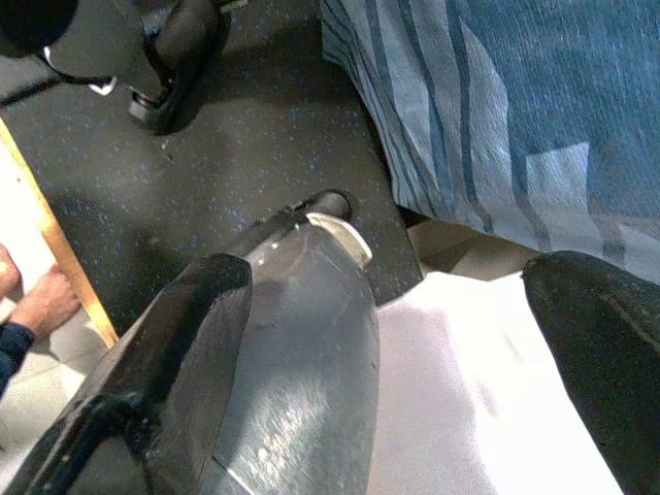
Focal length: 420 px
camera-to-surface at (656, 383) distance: 6.2 centimetres.
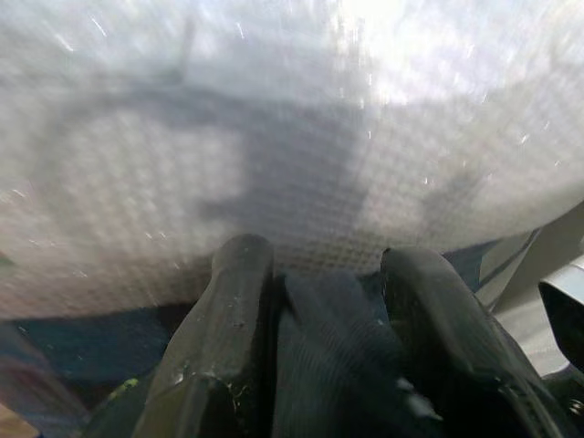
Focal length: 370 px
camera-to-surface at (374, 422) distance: 6.3 centimetres.
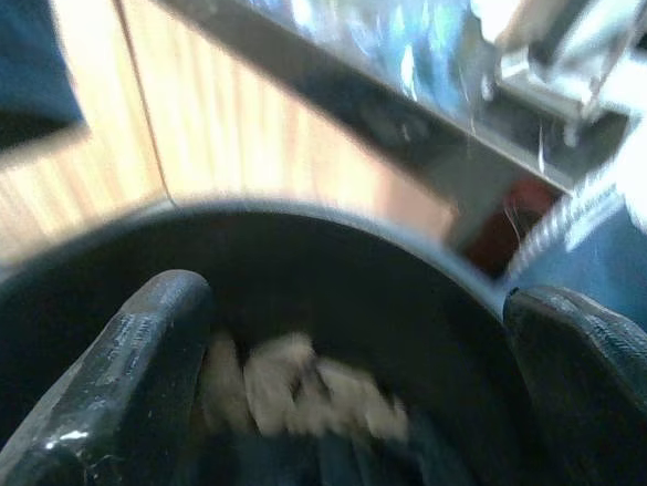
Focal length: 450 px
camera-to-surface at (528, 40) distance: 48.5 centimetres.
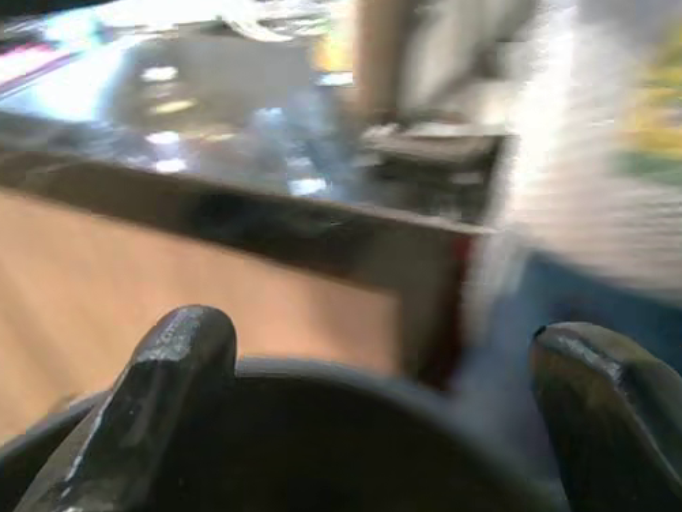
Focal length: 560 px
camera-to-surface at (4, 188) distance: 82.7 centimetres.
